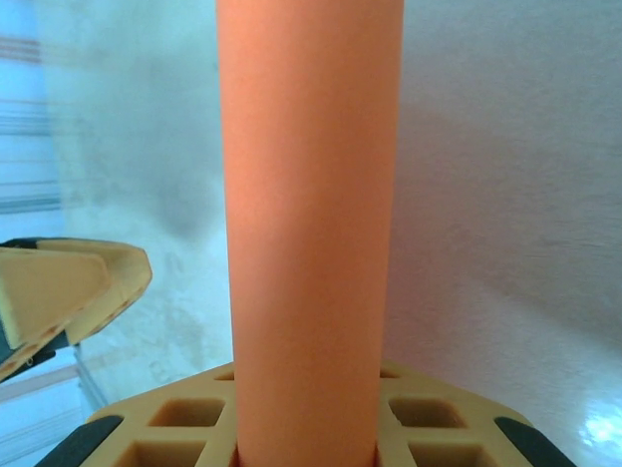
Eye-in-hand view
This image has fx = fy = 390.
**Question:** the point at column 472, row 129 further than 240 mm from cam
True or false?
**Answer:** false

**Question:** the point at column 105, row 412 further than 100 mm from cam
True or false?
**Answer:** false

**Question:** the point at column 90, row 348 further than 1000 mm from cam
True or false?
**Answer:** false

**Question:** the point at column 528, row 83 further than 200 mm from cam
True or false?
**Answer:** false

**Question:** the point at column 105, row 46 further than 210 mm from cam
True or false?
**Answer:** true

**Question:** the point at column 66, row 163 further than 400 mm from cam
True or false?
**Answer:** true

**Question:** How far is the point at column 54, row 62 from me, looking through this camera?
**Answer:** Close to 478 mm.

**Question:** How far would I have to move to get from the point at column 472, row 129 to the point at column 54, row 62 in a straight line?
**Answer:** Roughly 549 mm.

